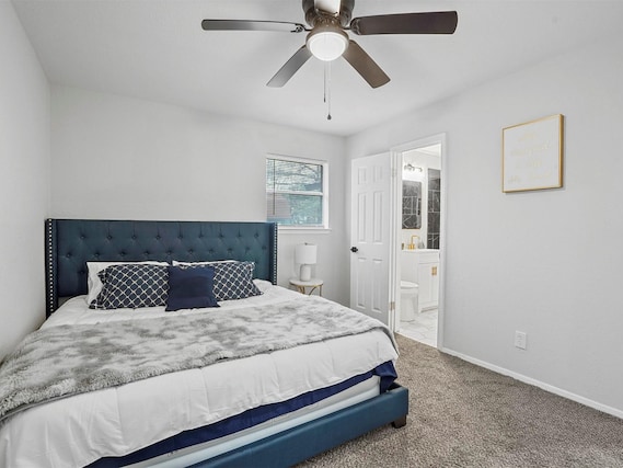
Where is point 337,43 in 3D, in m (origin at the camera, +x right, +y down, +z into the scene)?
(0.13, -0.97, 1.71)

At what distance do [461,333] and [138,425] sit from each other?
282cm

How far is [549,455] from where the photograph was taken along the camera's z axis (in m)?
1.81

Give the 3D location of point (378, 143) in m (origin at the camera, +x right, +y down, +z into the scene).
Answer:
(0.82, -1.11, 4.12)

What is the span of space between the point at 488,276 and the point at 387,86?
1904 millimetres

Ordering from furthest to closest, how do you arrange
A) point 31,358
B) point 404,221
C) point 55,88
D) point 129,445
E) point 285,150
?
point 404,221 > point 285,150 > point 55,88 > point 31,358 > point 129,445

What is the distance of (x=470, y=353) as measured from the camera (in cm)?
310

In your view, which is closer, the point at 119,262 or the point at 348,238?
the point at 119,262

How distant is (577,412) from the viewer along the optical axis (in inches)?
87.6

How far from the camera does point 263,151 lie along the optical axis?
4044 millimetres

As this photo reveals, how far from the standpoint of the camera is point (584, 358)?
2.34 meters

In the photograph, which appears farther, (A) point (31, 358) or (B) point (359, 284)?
(B) point (359, 284)

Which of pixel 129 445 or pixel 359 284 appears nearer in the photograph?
pixel 129 445

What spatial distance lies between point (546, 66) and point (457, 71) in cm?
63

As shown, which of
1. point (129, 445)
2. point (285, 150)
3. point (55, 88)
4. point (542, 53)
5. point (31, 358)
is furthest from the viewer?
point (285, 150)

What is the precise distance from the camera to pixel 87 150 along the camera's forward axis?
123 inches

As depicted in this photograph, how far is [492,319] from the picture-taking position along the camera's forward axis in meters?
2.92

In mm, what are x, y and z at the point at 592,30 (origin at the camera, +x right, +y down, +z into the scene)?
(1804, -1306, 2148)

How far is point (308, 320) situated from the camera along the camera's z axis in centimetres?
221

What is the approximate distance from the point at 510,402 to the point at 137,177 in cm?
370

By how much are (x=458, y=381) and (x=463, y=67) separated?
248 cm

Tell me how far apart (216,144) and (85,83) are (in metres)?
1.24

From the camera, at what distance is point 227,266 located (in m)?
3.16
